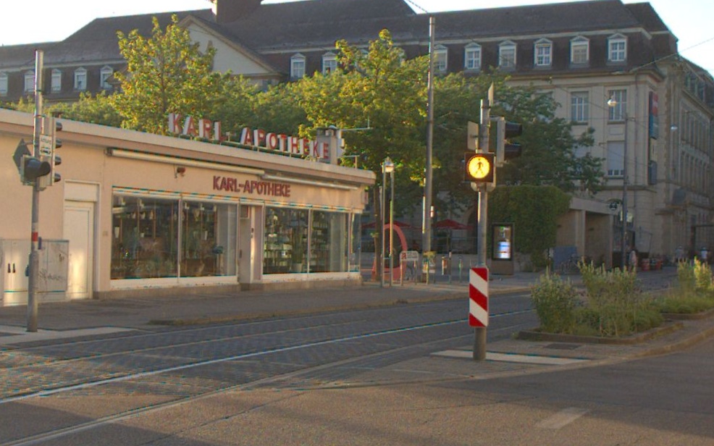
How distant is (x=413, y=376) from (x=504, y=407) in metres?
2.07

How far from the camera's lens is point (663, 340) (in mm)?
17461

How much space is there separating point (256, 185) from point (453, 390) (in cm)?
2424

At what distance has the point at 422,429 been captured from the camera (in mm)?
9302

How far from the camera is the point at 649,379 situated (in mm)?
13265

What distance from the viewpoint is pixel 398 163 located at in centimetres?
5063

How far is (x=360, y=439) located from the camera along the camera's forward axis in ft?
28.4

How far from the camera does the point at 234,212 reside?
34.8 m

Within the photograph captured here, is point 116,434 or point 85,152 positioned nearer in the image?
point 116,434

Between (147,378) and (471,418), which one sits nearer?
(471,418)

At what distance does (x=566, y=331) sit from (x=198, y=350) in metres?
6.56

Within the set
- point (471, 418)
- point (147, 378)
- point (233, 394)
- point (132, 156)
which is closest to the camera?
point (471, 418)

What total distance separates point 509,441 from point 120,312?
14.9 meters

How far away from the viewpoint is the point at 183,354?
14.4 meters

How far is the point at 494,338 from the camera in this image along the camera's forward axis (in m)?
17.7

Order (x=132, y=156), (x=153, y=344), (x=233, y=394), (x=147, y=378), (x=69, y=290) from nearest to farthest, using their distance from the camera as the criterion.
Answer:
1. (x=233, y=394)
2. (x=147, y=378)
3. (x=153, y=344)
4. (x=69, y=290)
5. (x=132, y=156)

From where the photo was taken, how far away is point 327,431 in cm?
894

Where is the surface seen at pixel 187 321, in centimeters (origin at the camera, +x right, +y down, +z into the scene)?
(-304, 169, 2076)

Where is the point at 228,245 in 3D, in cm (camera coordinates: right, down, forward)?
(-383, 62, 3470)

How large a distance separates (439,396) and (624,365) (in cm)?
410

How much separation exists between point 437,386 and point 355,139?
36423mm

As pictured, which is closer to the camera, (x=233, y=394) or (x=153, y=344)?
(x=233, y=394)

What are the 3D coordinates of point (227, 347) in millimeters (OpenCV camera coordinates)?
(-1755, 1605, 15755)
